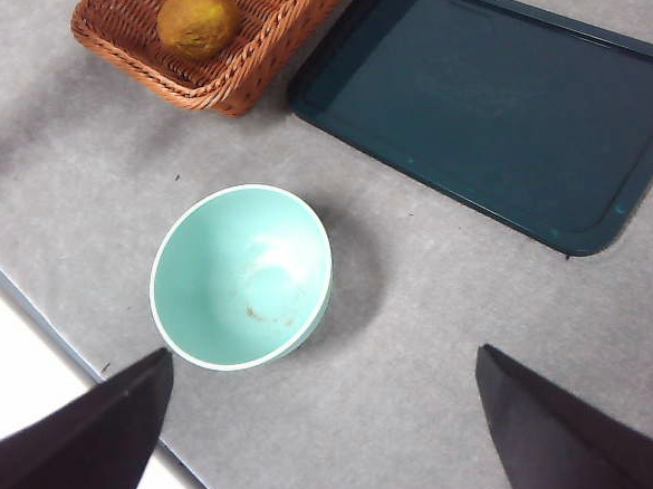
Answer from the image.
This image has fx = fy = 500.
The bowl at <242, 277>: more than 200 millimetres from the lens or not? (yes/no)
yes
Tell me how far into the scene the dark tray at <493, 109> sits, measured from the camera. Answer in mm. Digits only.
367
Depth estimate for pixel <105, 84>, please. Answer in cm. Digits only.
48.0
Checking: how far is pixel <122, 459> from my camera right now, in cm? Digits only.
9.8
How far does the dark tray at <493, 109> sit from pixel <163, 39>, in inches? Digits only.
10.8
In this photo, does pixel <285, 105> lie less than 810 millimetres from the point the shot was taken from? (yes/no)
yes
